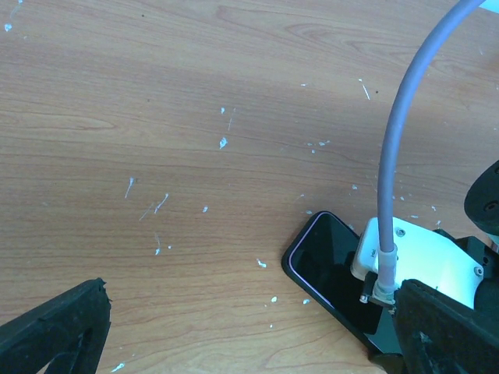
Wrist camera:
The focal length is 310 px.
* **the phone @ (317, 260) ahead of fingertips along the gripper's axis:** 15.2 cm.
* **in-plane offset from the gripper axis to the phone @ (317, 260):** 6.1 cm right, 10.4 cm down.
